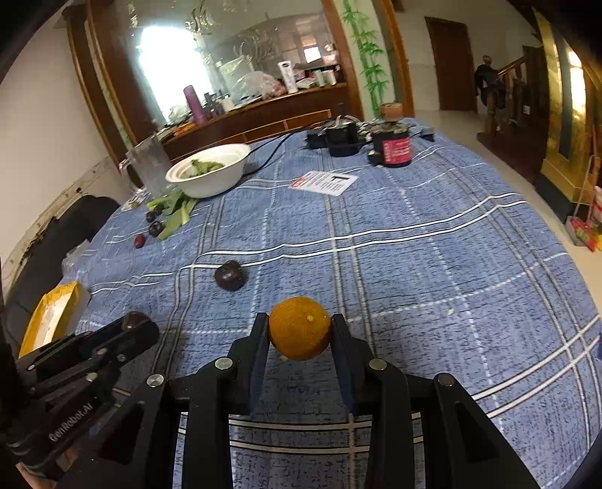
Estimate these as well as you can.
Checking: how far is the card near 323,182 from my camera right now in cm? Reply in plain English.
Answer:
The card near 323,182 sits about 29.4 cm away.
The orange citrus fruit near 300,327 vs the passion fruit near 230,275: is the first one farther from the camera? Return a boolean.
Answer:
false
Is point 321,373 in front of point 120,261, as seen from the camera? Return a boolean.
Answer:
true
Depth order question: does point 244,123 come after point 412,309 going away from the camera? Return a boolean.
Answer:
true
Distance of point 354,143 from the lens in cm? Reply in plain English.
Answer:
33.4 cm or so.
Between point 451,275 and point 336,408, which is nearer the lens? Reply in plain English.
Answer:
Going with point 336,408.
